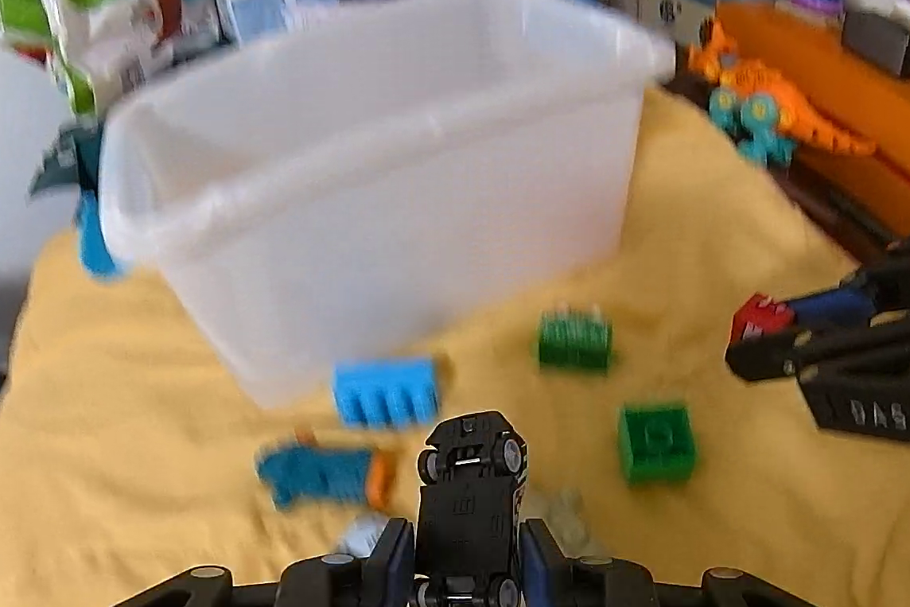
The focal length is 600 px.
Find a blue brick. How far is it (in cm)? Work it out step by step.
Location: (396, 391)
Edges: (334, 398), (437, 391)
Apparent size = sqrt((437 - 334)**2 + (398 - 391)**2) = 103 px
Actual size ~ 4.7 cm
Distance from the camera = focal length * actual size / apparent size = 600 * 4.7 / 103 = 27.4 cm
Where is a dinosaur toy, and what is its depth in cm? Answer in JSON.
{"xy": [754, 101], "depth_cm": 37.3}
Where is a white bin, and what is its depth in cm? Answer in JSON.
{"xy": [348, 184], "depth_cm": 21.3}
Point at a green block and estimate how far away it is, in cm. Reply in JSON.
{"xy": [657, 442], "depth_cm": 24.7}
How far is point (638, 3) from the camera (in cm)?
59.8
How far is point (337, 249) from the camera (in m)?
0.24
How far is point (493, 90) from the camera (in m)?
0.21
